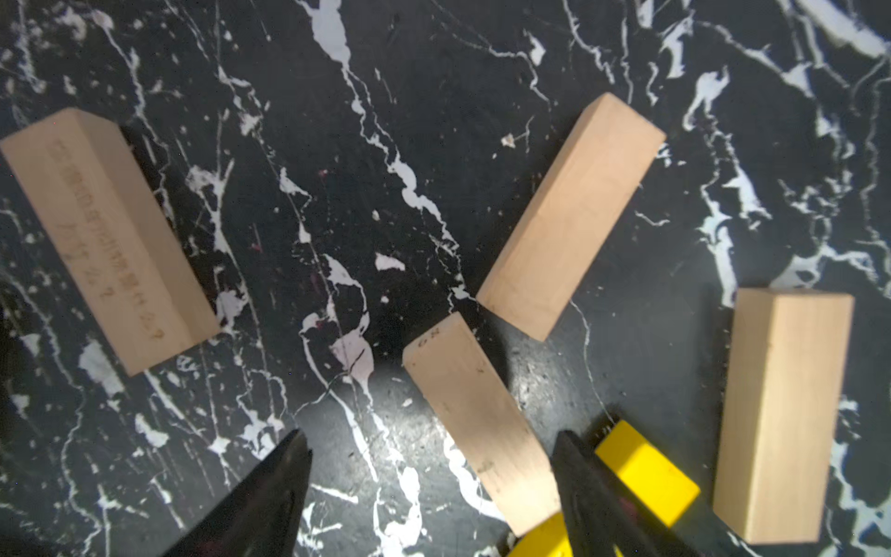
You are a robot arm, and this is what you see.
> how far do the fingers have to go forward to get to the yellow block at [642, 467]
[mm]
7 millimetres or so.
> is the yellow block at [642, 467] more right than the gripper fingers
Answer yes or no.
Yes.
